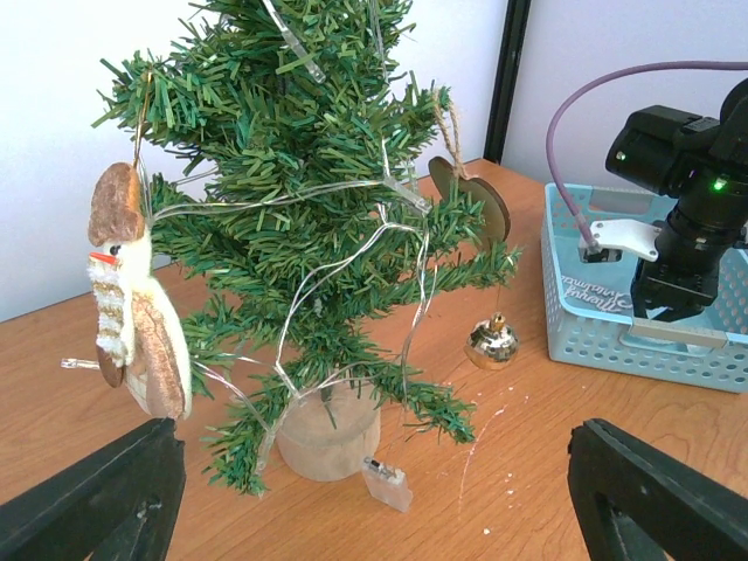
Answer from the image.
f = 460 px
Q: The distance from the gripper fingertips to the small gold bell at <492, 345> is what, in cm? No need to be exact. Number only.
A: 25
